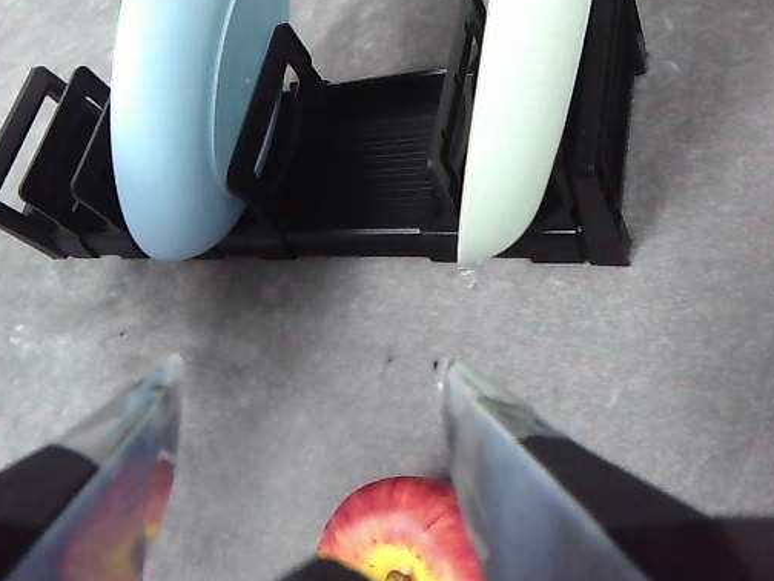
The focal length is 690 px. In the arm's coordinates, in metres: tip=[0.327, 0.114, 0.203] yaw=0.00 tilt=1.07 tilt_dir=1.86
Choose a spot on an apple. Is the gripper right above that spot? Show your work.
Apple: at (403, 557)
Spot straight below the gripper: (531, 571)
Gap right in the picture ≈ -0.032 m
Gap up in the picture ≈ -0.003 m
Picture right, in the arm's axes = (cos(yaw), sin(yaw)) = (cos(0.00), sin(0.00)) = (1.000, 0.000)
Picture up, in the arm's axes = (-sin(yaw), cos(yaw)) = (0.000, 1.000)
Move = gap right * picture right + gap up * picture up = -0.032 * (1.000, 0.000) + (-0.003) * (0.000, 1.000) = (-0.032, -0.003) m
New position = tip + move = (0.327, 0.114) + (-0.032, -0.003) = (0.295, 0.111) m
Distance to move = sqrt((-0.032)^2 + (-0.003)^2) = 0.032 m
Lined up (within 0.02 m)? 0.032 >= 0.02, so no
